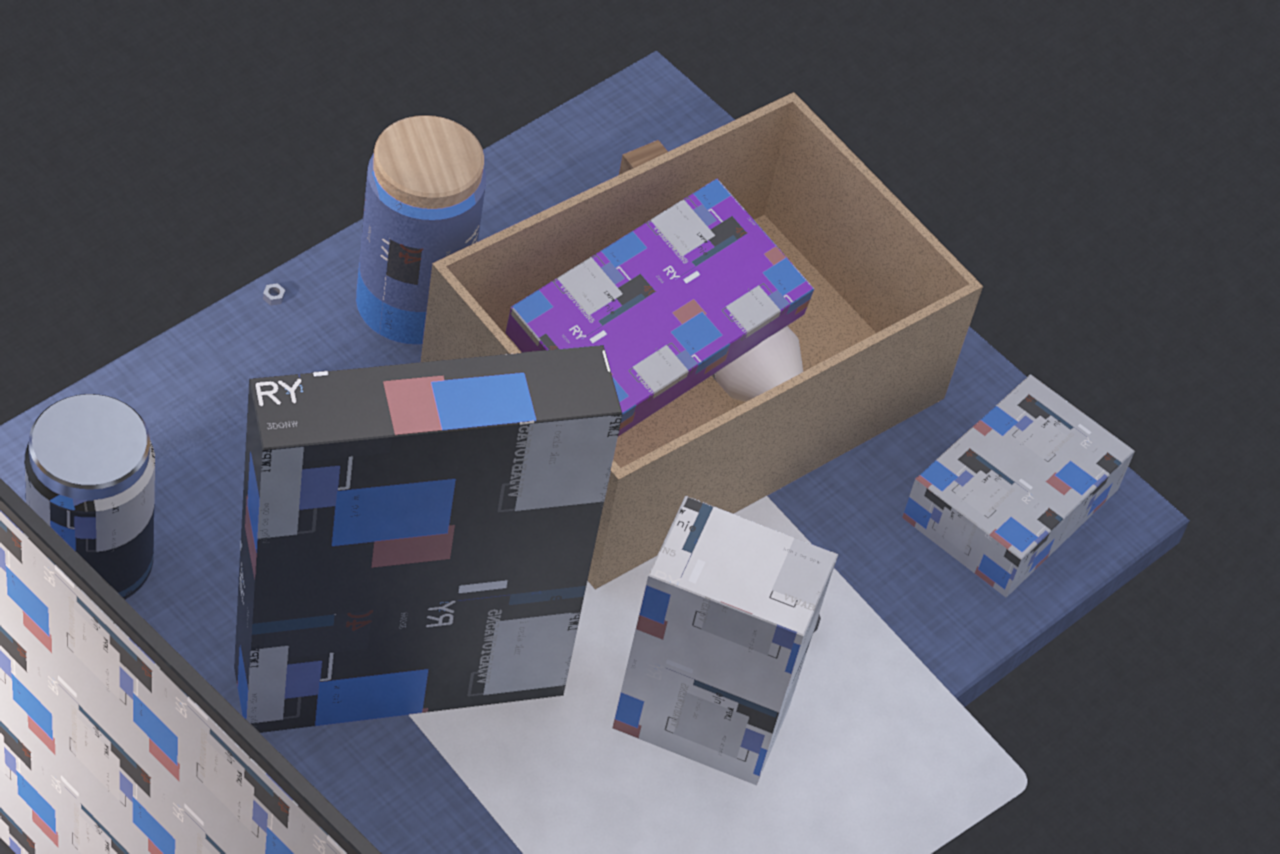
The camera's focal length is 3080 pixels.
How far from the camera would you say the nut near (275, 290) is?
About 2.1 meters.
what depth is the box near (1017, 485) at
About 2.0 meters.
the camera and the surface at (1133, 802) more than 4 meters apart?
No.
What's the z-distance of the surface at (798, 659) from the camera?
About 1.8 meters.
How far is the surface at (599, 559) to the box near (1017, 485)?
About 0.3 meters.
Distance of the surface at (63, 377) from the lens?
About 2.8 meters.
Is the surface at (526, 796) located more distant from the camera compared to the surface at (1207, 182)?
No.
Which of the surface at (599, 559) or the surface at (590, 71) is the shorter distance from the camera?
The surface at (599, 559).
